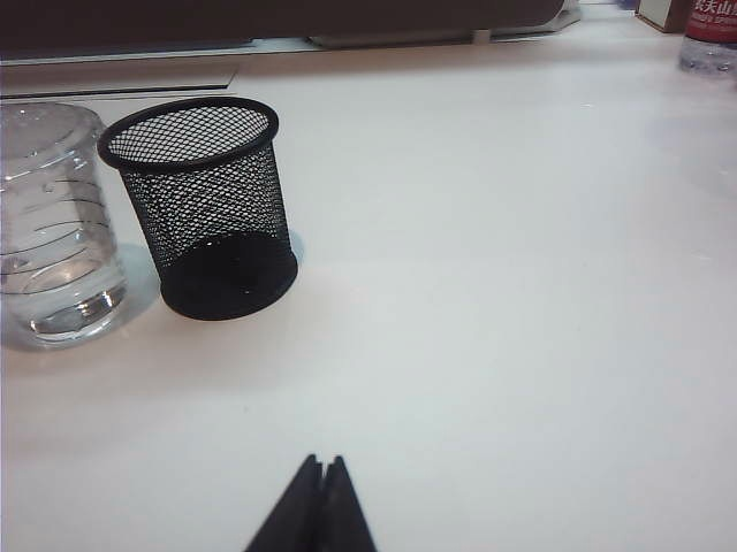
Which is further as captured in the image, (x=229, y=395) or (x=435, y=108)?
(x=435, y=108)

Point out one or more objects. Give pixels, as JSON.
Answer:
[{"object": "black mesh holder", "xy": [209, 206]}]

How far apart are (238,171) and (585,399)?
0.199 m

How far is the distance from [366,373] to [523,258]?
137 mm

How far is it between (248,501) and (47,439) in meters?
0.103

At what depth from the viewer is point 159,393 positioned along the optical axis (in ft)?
0.847

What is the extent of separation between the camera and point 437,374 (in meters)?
0.262

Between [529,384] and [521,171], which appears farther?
[521,171]

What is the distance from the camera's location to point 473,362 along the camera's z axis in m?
0.268

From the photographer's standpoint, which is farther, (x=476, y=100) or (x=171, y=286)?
(x=476, y=100)

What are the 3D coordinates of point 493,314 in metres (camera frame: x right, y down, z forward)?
(0.067, 0.023, 0.295)

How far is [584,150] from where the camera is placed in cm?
45.5

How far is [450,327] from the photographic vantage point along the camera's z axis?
0.289 metres

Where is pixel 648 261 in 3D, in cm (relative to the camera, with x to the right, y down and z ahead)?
(17.1, -0.8, 33.0)

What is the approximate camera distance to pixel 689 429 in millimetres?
233

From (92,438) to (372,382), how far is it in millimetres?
130

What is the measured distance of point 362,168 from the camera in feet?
1.447

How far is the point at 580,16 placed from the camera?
0.811m
